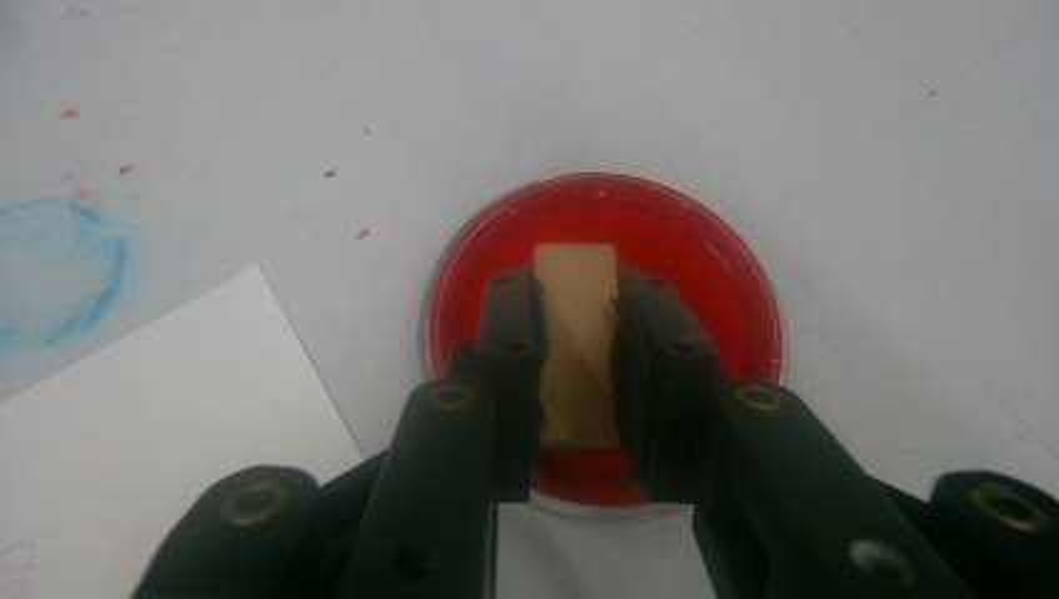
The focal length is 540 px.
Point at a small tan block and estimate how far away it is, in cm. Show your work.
Pixel: (578, 330)
Edges: (575, 245), (578, 447)
Span in the image = √((578 − 575)² + (447 − 245)²) = 202 px
Real span ≈ 3.7 cm
Depth = focal length × real span / span in the image = 540 × 3.7 / 202 = 9.9 cm
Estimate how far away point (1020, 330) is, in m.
0.13
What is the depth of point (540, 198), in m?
0.13
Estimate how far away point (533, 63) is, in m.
0.17
